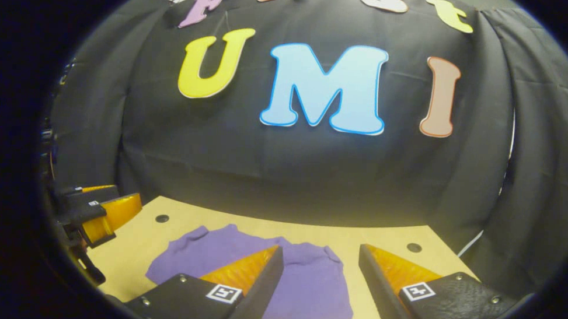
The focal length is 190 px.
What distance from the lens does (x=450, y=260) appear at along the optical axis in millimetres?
290

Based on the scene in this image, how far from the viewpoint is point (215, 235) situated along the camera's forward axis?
1.486 feet

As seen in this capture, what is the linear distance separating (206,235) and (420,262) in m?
0.594

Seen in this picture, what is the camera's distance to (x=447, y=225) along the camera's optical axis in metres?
0.444

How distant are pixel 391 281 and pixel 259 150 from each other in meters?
0.521

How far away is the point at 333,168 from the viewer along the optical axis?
0.519m

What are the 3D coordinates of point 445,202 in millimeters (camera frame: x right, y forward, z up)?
(556, 456, -172)

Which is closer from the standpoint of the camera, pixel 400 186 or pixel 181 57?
pixel 400 186

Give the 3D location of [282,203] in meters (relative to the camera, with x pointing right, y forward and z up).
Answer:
(-0.009, 0.578, -0.159)

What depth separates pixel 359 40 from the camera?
43.6 cm

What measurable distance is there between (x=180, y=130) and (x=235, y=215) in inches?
15.89

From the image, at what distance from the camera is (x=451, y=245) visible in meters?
0.423

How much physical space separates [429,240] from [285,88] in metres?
0.709

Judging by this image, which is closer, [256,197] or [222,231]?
[222,231]

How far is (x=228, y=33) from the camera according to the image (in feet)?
1.714

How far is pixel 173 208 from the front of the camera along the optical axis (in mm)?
615
